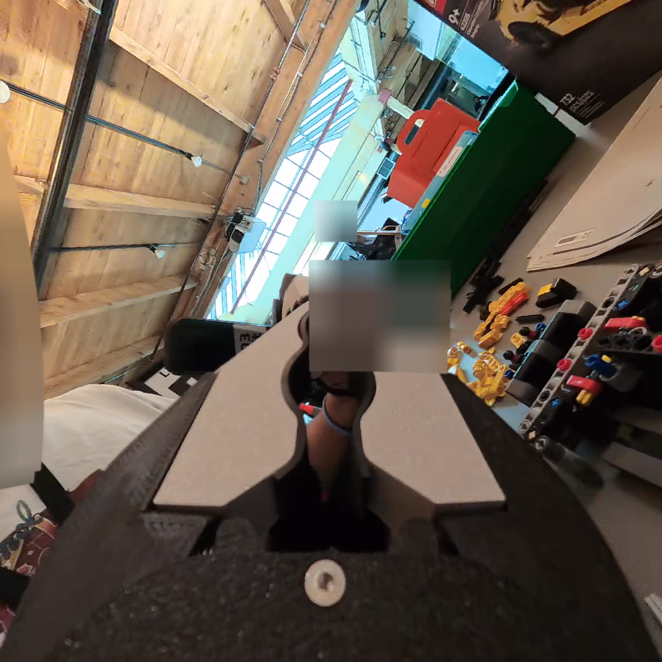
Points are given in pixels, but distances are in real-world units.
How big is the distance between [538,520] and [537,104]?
1.717 ft

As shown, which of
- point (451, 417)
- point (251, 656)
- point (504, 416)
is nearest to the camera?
point (251, 656)

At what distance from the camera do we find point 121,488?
6.6 cm

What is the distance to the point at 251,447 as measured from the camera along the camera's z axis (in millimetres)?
73

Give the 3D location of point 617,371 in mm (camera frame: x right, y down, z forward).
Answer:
(102, 15, 124)

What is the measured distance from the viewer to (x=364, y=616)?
45 mm

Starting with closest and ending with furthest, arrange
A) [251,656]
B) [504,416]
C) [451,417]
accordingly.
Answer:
[251,656], [451,417], [504,416]

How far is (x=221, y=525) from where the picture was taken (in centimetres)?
5.9

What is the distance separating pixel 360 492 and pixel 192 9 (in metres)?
4.482

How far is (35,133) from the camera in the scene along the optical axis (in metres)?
2.636

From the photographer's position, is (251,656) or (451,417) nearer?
(251,656)

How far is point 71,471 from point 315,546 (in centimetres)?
23.4

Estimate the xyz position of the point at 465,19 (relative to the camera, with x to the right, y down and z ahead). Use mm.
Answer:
(151, -348, 405)

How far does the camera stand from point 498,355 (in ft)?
0.908

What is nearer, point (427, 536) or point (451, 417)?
point (427, 536)

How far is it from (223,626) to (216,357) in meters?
0.244

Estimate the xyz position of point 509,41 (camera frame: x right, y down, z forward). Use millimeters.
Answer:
(195, -314, 392)

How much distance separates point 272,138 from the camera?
5065 mm

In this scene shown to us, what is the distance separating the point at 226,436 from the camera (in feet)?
0.250

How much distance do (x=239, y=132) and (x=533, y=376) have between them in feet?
18.269

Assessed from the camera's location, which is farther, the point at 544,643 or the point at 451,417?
the point at 451,417

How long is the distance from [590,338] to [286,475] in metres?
0.144

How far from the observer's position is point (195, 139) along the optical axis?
425.1 cm
